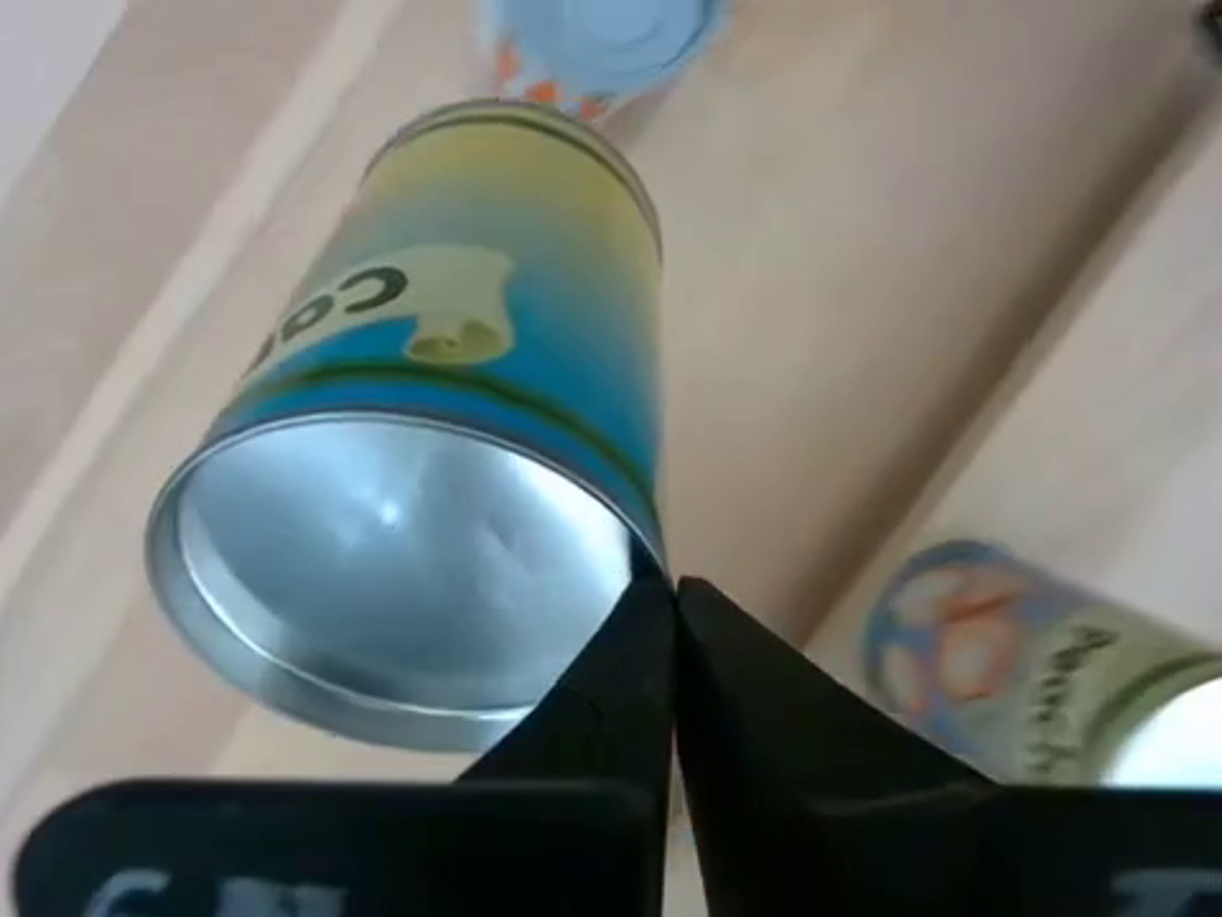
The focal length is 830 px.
Range to the toppled can located at (403, 538)?
approx. 0.119 m
Across, is the toppled can located at (403, 538) bigger than 0.02 m? Answer yes or no.
yes
The toppled can located at (403, 538) length?
approx. 0.107 m
